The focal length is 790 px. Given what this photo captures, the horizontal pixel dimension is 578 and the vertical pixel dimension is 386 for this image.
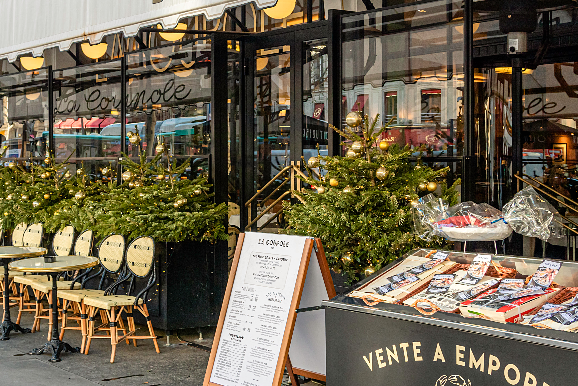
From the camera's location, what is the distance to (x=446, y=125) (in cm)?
672

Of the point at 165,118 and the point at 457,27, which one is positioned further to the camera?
the point at 165,118

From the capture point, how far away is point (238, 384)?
5.00m

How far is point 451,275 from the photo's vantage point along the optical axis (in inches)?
177

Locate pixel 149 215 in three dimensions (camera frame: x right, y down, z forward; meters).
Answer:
(-1.34, 0.22, 7.58)

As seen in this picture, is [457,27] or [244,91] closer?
[457,27]

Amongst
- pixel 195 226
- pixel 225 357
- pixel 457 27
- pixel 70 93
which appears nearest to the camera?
pixel 225 357

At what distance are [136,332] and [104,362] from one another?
1034 millimetres

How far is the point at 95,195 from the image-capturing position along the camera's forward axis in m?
9.28

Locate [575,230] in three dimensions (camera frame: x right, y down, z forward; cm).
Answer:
(303, 39, 866)

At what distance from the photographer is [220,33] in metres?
8.11

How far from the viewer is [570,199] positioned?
8.73m

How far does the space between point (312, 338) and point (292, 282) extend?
0.66 m

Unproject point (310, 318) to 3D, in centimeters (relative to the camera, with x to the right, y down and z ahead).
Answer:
(14, 85, 543)

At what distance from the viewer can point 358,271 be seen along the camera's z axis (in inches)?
235

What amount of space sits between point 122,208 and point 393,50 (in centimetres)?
316

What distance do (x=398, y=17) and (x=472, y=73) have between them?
3.45ft

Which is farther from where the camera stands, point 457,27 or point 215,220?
point 215,220

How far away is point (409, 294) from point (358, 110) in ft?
10.2

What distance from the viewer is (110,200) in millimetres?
8218

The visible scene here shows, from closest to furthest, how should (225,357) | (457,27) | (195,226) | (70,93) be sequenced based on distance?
(225,357)
(457,27)
(195,226)
(70,93)

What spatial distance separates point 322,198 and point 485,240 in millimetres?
1598

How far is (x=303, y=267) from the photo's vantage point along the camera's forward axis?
16.2 feet
